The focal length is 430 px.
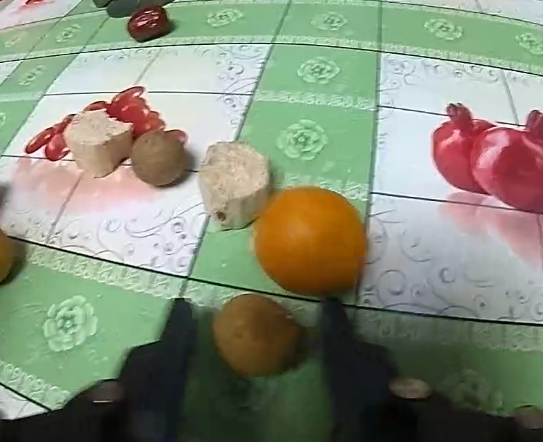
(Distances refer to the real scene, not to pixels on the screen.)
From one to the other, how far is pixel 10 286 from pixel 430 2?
285 mm

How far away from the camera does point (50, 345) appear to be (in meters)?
0.134

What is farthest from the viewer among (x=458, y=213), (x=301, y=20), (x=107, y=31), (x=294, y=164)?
(x=107, y=31)

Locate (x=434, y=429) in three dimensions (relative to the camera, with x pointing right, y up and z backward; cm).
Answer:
(3.0, -3.9, -6.8)

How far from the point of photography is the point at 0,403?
0.396 feet

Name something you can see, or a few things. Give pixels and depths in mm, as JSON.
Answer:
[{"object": "big orange", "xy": [311, 240], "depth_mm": 118}, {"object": "brown kiwi-like fruit", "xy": [254, 334], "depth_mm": 111}]

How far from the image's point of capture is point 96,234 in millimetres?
160

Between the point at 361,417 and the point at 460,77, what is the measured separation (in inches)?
6.97

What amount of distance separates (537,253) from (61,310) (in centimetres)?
17.6

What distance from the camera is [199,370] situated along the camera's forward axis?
0.126 m

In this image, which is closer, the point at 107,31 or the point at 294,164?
the point at 294,164

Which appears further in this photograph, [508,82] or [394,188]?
[508,82]

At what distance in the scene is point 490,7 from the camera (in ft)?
0.759

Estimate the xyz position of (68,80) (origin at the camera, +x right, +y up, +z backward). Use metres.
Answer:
(-0.125, 0.086, -0.231)

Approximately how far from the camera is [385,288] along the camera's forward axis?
135 mm

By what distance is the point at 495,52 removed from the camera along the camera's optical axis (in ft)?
0.658

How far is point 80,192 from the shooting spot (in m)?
0.175

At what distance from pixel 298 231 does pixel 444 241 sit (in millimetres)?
59
